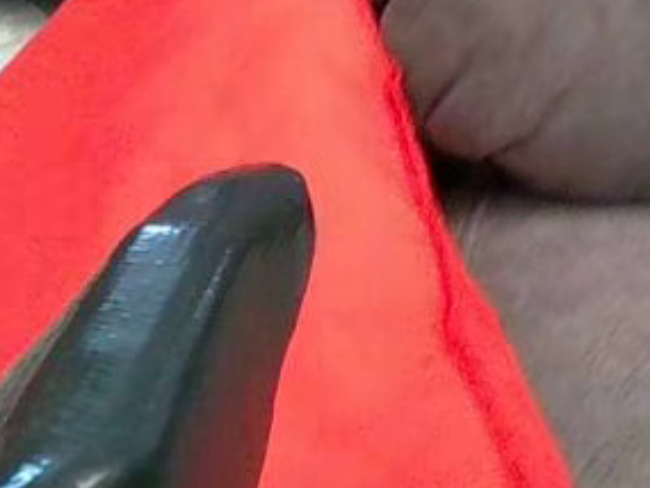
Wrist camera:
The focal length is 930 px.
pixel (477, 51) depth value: 0.244 meters
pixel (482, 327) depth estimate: 0.198 meters
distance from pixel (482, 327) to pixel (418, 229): 0.027 meters
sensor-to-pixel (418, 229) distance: 0.210 meters
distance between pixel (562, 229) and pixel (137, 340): 0.200 meters
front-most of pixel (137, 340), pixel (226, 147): Pixel (137, 340)
